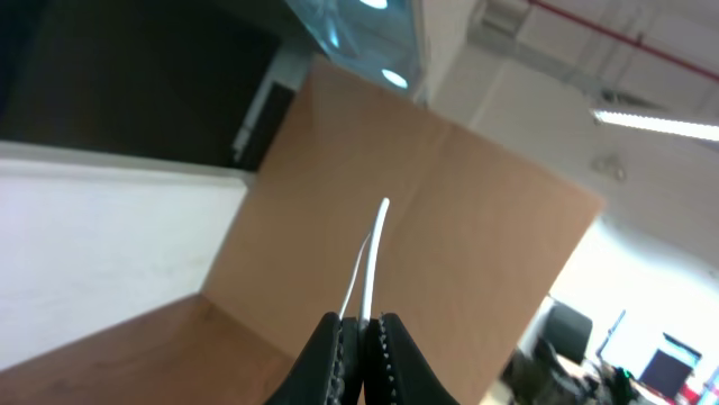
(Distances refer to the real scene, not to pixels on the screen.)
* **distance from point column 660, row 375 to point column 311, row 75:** 3598 mm
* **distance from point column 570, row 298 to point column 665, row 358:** 776 mm
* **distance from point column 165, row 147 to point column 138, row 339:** 430 mm
